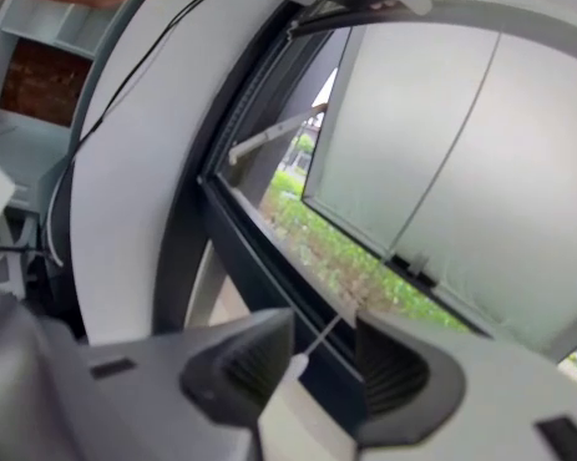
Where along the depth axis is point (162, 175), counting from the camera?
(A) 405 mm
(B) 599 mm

(A) 405 mm

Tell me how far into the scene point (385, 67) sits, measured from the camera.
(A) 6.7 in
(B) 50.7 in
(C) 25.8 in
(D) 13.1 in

(D) 13.1 in

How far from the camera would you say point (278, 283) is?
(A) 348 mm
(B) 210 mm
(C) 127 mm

(B) 210 mm

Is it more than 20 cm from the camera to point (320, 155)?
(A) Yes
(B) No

(A) Yes

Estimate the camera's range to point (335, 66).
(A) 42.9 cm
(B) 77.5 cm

(A) 42.9 cm

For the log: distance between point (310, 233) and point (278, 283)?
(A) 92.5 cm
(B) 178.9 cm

(B) 178.9 cm

